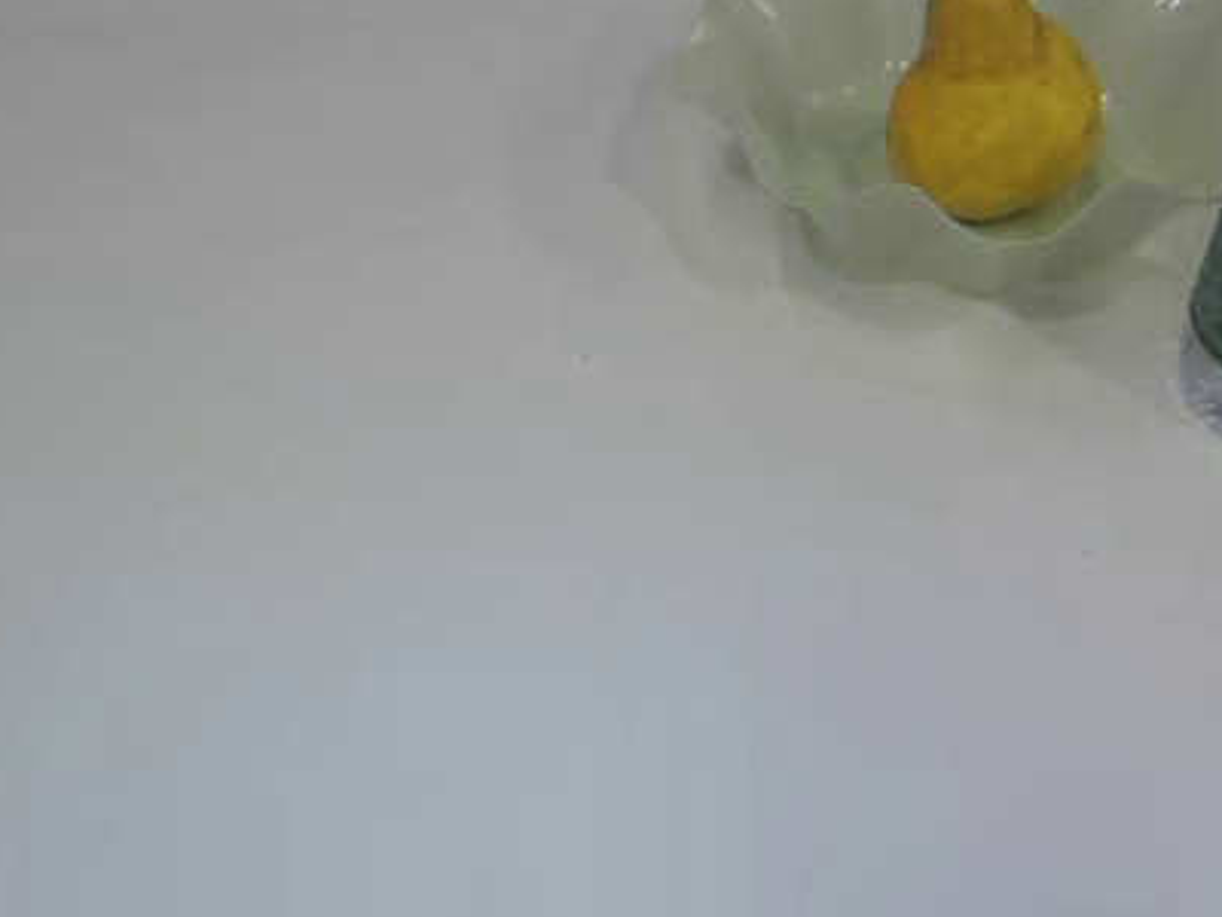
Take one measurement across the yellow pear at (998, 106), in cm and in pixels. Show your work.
True size ~ 7.4 cm
Endpoints: (890, 106), (1101, 106)
Apparent size = 1101 - 890 = 211 px
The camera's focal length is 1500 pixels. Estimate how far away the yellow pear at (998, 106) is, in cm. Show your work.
Distance from the camera = focal length * true size / apparent size = 1500 * 7.4 / 211 = 52.6 cm
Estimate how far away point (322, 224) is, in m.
0.558
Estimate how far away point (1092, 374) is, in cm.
51.0
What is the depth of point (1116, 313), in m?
0.530
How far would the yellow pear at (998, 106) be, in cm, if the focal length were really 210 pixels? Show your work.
Distance from the camera = focal length * true size / apparent size = 210 * 7.4 / 211 = 7.4 cm
